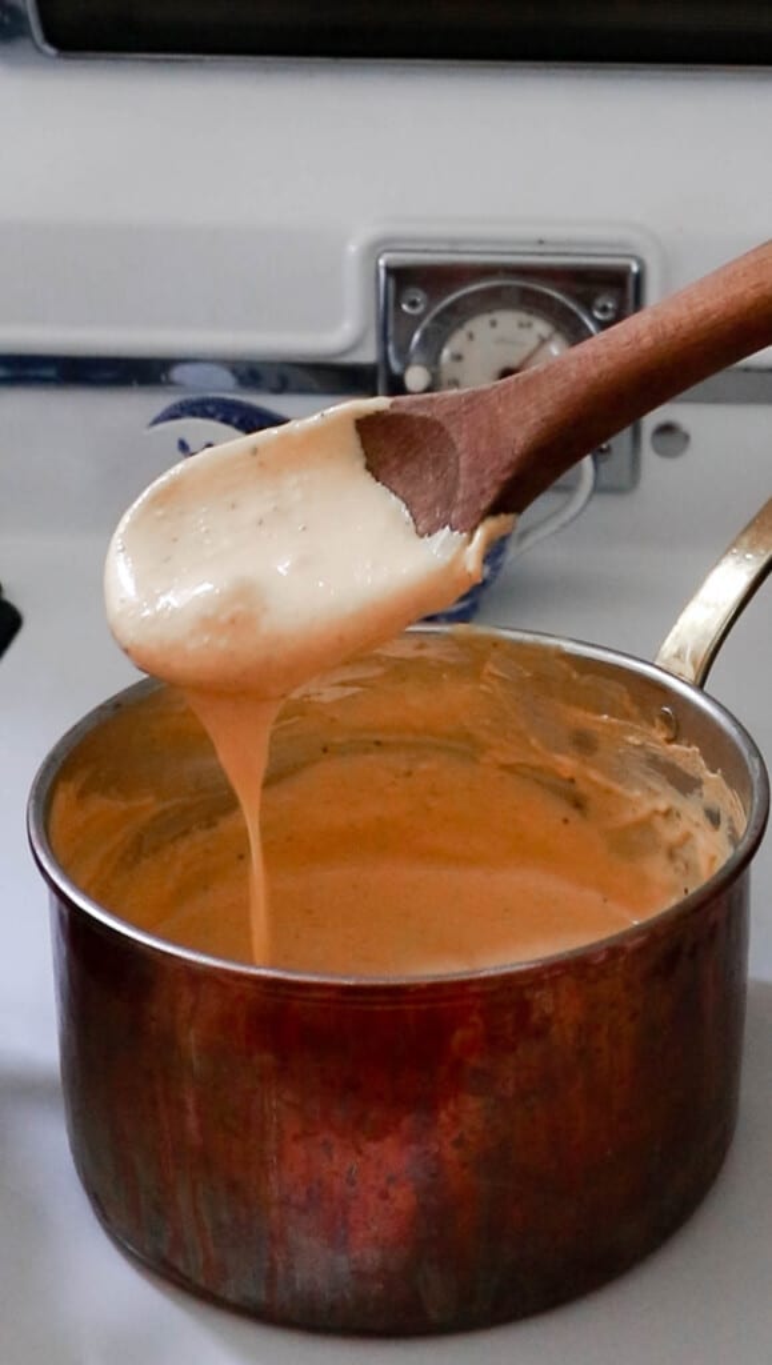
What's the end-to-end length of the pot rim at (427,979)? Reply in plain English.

The estimated length of the pot rim at (427,979) is 169 millimeters.

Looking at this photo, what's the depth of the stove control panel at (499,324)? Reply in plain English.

Measured from the camera, the stove control panel at (499,324) is 862 millimeters away.

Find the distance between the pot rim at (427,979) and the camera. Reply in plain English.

The distance between the camera and the pot rim at (427,979) comes out to 540 millimeters.

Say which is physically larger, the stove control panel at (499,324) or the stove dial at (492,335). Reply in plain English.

Physically, out of the stove control panel at (499,324) and the stove dial at (492,335), the larger is the stove control panel.

